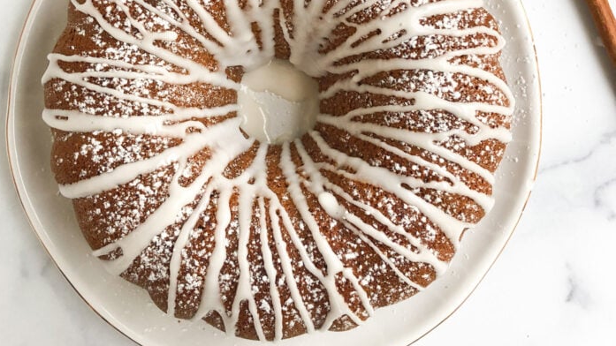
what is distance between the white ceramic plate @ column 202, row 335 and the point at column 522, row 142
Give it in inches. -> About 7.9 in.
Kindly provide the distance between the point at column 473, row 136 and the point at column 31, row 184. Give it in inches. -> About 9.4 in.
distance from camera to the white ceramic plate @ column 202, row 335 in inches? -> About 25.4 in.
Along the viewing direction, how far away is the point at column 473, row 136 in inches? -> About 23.1 in.
